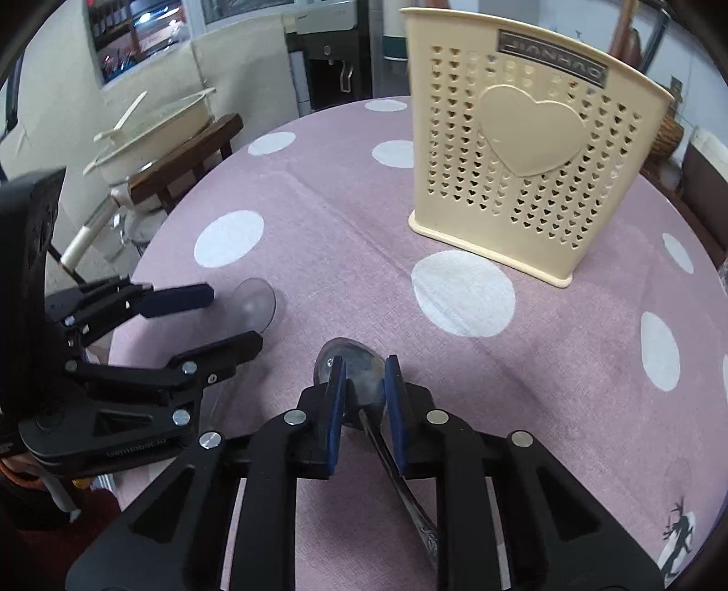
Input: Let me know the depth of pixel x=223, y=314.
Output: about 0.17 meters
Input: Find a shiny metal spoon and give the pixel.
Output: x=353, y=373
